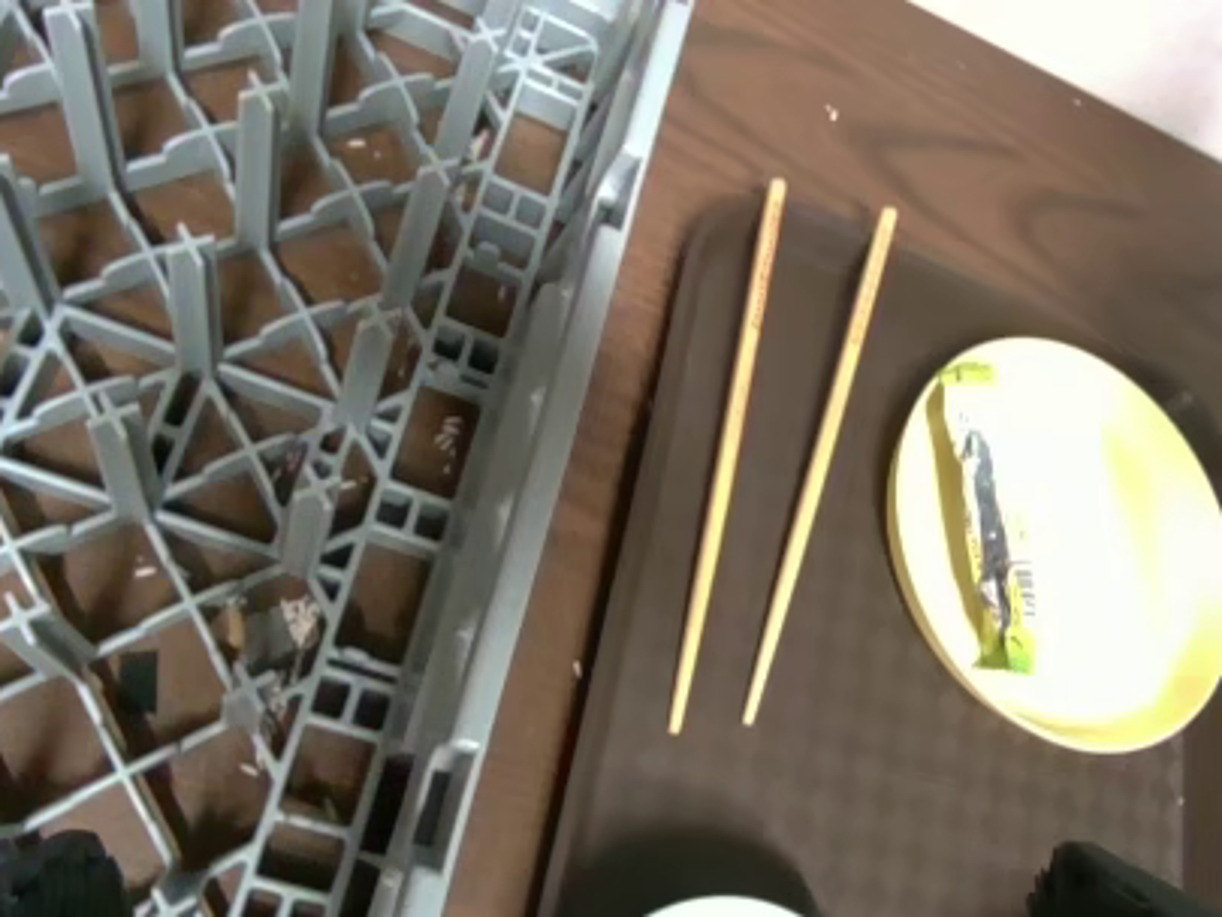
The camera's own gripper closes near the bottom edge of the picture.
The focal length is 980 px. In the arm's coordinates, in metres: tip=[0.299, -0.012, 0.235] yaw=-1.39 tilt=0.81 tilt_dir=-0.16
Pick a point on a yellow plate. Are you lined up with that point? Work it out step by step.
Yellow plate: at (1129, 547)
Spot straight below the gripper: (319, 855)
Error right in the picture ≈ 0.354 m
Error up in the picture ≈ 0.139 m
Picture right, in the arm's axes = (cos(yaw), sin(yaw)) = (cos(-1.39), sin(-1.39)) = (0.180, -0.984)
Picture up, in the arm's axes = (-sin(yaw), cos(yaw)) = (0.984, 0.180)
Move = error right · picture right + error up · picture up = 0.354 · (0.180, -0.984) + 0.139 · (0.984, 0.180) = (0.200, -0.323) m
Goal = tip + move = (0.299, -0.012) + (0.200, -0.323) = (0.499, -0.335) m
Distance to move = √(0.200² + (-0.323)²) = 0.380 m
Lined up (within 0.02 m)? 0.380 ≥ 0.02, so no
